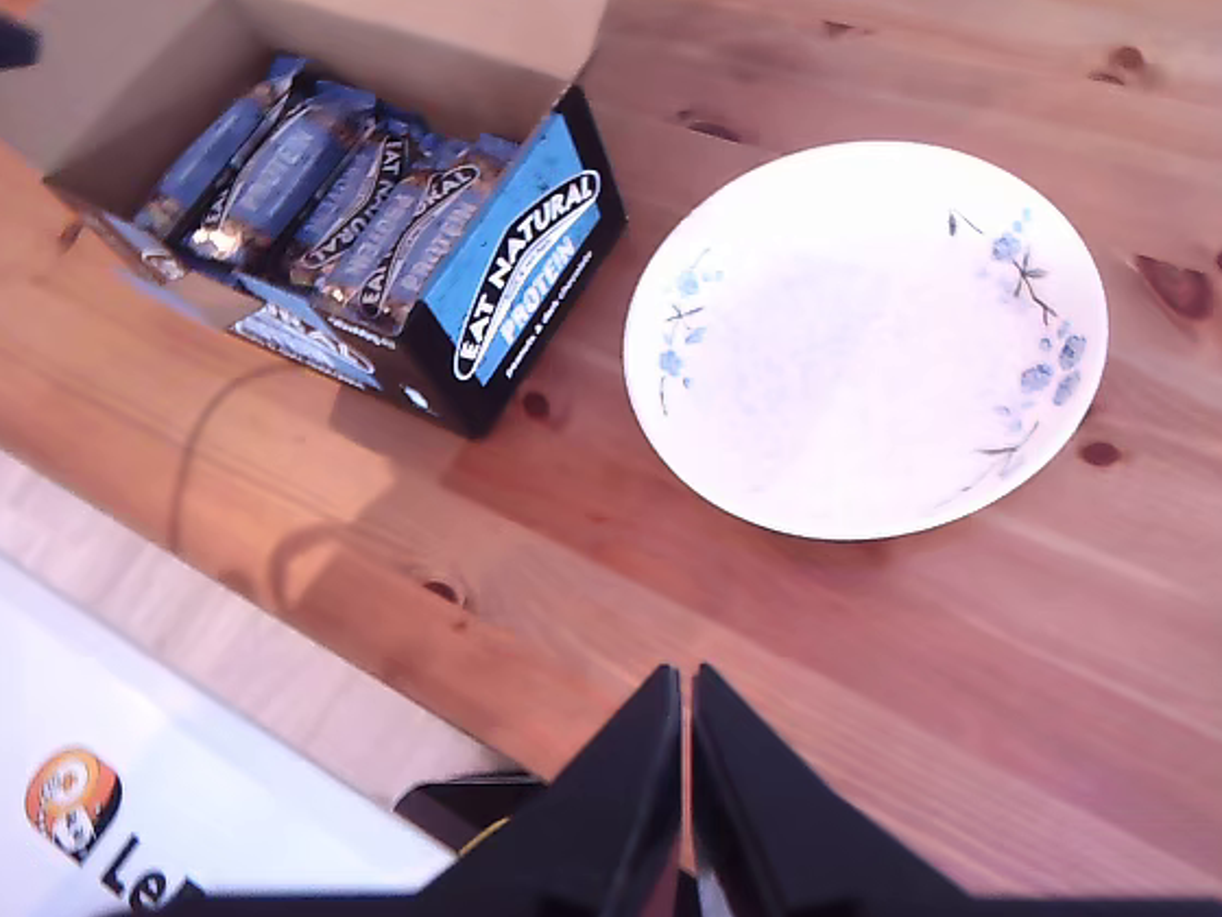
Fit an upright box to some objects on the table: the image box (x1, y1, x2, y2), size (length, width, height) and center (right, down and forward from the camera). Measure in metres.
- white floral plate: [624, 142, 1109, 539], [0.188, 0.177, 0.036], [0.104, -0.049, 0.418] m

